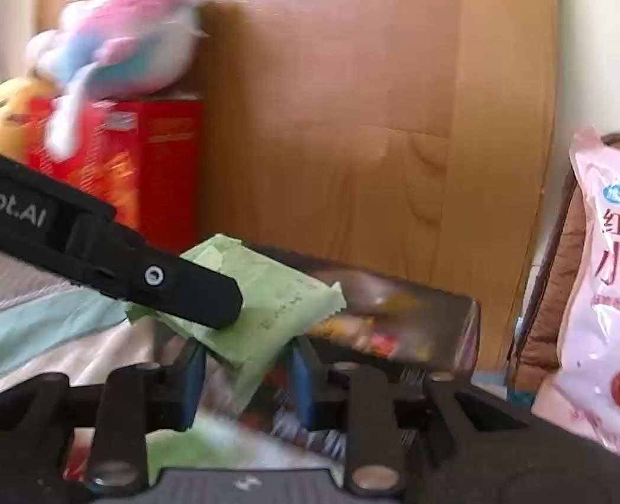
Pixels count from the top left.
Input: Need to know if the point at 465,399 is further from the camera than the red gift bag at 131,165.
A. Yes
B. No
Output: B
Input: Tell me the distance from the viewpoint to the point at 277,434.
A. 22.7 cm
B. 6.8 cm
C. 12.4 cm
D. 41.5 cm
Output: A
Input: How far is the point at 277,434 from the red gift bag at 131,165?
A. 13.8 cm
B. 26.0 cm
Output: B
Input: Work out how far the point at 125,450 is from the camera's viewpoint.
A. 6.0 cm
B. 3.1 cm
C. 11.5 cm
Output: A
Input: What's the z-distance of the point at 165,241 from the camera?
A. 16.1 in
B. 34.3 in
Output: A
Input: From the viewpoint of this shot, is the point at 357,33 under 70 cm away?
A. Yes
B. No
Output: A
